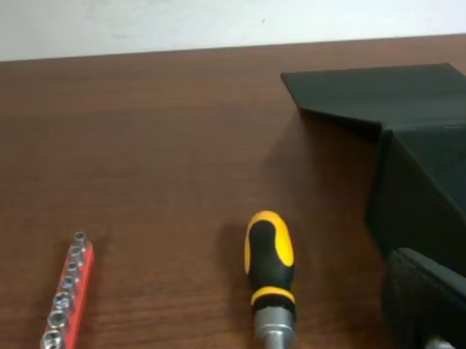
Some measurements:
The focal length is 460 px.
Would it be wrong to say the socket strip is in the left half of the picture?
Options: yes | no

no

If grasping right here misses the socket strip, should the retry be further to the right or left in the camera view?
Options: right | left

left

